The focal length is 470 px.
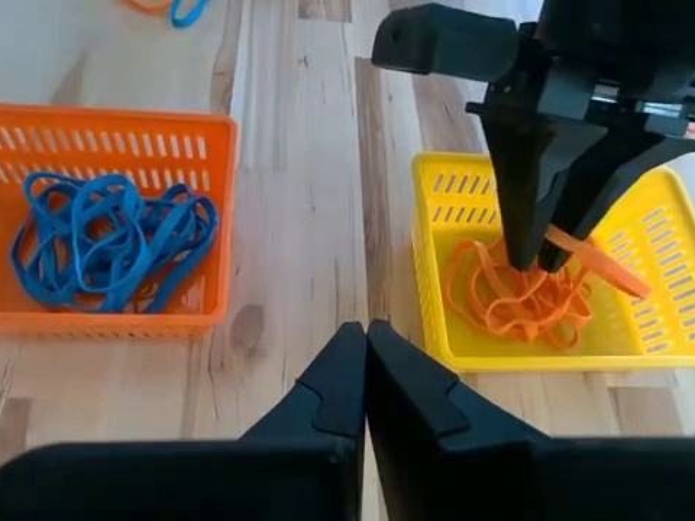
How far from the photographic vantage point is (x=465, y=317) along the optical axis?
262 millimetres

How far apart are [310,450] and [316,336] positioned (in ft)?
0.719

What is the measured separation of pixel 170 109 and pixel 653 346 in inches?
12.79

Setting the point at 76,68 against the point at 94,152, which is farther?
the point at 76,68

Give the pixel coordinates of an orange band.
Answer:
(598,264)

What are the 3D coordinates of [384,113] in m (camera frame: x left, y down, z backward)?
(-0.026, -0.104, -0.335)

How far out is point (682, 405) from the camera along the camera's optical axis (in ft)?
0.875

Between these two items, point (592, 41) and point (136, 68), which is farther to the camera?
point (136, 68)

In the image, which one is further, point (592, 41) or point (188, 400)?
point (188, 400)

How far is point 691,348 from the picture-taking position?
246mm

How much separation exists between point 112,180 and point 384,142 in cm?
17.4

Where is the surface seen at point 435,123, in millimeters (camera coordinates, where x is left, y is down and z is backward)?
(-62, -97, -338)

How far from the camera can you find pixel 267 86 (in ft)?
1.081

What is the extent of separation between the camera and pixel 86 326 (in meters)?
0.180

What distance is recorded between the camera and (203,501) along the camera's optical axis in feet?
0.113

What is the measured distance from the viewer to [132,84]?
31.1cm

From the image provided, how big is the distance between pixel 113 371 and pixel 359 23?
31.4cm

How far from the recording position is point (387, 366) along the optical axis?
0.264ft
